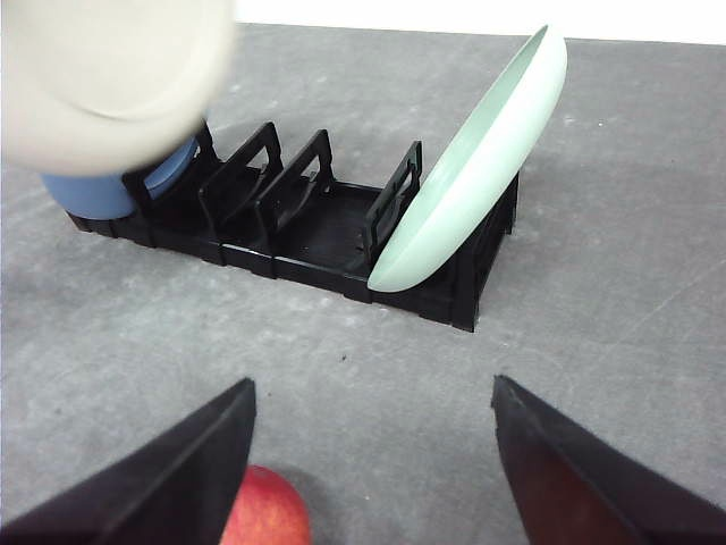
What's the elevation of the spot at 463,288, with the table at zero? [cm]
4.1 cm
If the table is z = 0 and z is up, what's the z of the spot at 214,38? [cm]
18.6 cm
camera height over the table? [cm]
29.6 cm
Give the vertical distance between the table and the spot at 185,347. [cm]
0.0 cm
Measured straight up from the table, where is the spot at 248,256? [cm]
1.6 cm
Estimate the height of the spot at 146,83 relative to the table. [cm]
18.2 cm
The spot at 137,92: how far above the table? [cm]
18.0 cm
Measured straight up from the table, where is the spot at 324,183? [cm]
2.2 cm
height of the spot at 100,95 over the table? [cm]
18.7 cm
